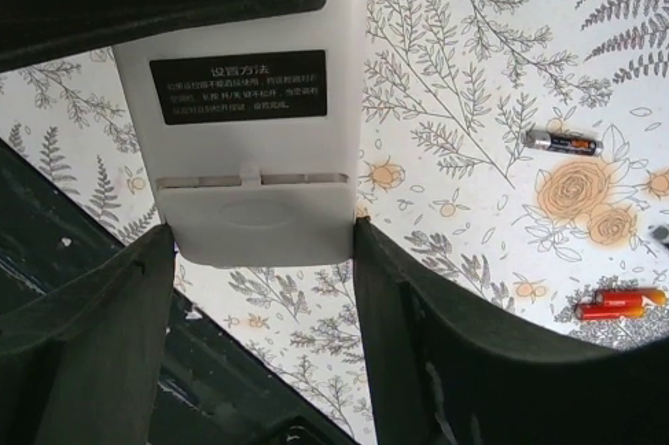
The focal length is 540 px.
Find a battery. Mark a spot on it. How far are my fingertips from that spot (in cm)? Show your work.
Where the fingertips would meet: pixel (263, 234), depth ≈ 14.9 cm
Battery: pixel (537, 139), depth ≈ 30.2 cm
Forward = object depth - fingertip depth = 30.2 - 14.9 = 15.3 cm
Right of the fingertips ≈ 15.3 cm
Down from the fingertips ≈ -3.4 cm
Straight-line distance = sqrt(forward^2 + right^2 + down^2) = sqrt(15.3^2 + 15.3^2 + (-3.4)^2) = 21.9 cm
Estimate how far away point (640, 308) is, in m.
0.358
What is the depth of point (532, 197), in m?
0.328
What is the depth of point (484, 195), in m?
0.327
